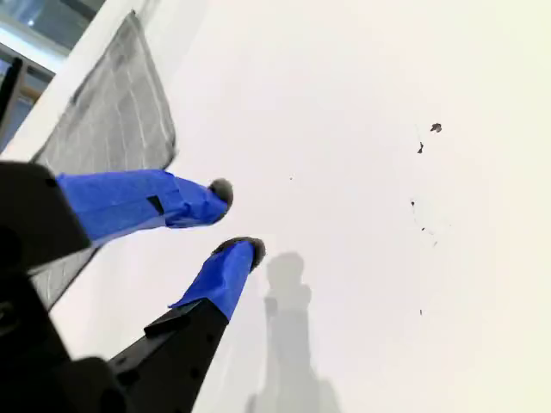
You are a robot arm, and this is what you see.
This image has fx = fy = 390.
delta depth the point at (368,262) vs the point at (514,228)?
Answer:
about 2.8 cm
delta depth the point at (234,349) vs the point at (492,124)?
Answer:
about 4.2 cm
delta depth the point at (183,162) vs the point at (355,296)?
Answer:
about 12.2 cm
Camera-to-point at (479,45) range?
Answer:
about 13.9 cm
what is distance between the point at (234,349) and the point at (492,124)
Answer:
about 13.2 cm
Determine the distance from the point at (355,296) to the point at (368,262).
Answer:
about 1.3 cm
